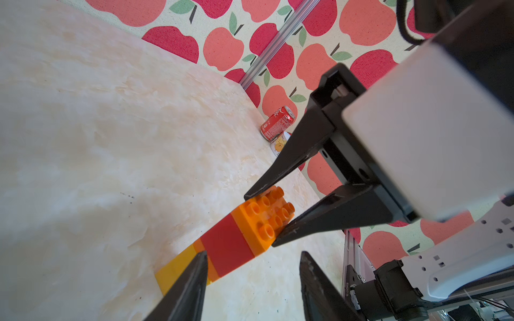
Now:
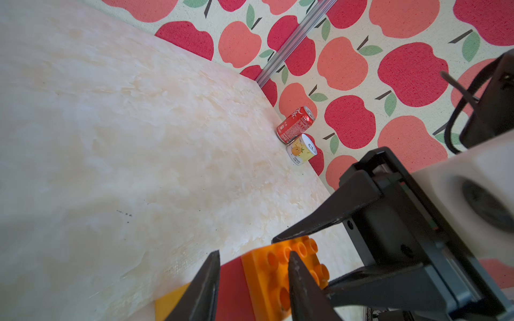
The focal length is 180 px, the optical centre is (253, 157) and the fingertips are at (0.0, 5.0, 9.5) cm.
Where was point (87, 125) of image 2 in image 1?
[87, 118]
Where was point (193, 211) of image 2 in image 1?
[188, 196]
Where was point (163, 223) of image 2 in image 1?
[162, 204]
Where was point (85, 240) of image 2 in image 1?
[95, 215]
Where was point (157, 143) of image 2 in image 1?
[151, 136]
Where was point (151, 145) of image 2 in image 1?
[146, 138]
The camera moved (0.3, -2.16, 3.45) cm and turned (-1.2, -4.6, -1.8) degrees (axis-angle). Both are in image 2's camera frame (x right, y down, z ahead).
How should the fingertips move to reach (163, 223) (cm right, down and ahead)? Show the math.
In image 1: (162, 204)
Lens distortion: small
Without the rotation = (162, 204) rotated by (1.2, 4.6, 1.8) degrees = (179, 196)
Parallax in y = 196 - 223 = -27 px
Pixels from centre = 196 - 157 = 39 px
Depth = (focal length × move down - pixels from centre × move ahead) / parallax = (180 × (-2.16) - 39 × 3.45) / (-27) = (-388.8 - 134.55) / (-27) = -523.35 / (-27) = 19.4 cm
Right of the camera ≈ -9.7 cm
Down from the camera ≈ 6.7 cm
Offset = (right, down, depth) - fingertips = (-9.7, 6.7, 19.4) - (0.0, 5.0, 9.5) = (-9.7, 1.7, 9.9) cm
Between the fingers? no
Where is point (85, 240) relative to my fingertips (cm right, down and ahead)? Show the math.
In image 1: (95, 215)
Lens distortion: small
Without the rotation = (95, 215) rotated by (1.2, 4.6, 1.8) degrees = (118, 203)
Parallax in y = 203 - 240 = -37 px
Pixels from centre = 203 - 157 = 46 px
Depth = (focal length × move down - pixels from centre × move ahead) / parallax = (180 × (-2.16) - 46 × 3.45) / (-37) = (-388.8 - 158.7) / (-37) = -547.5 / (-37) = 14.8 cm
Right of the camera ≈ -13.9 cm
Down from the camera ≈ 6.4 cm
Offset = (right, down, depth) - fingertips = (-13.9, 6.4, 14.8) - (0.0, 5.0, 9.5) = (-13.9, 1.4, 5.3) cm
Between the fingers? no
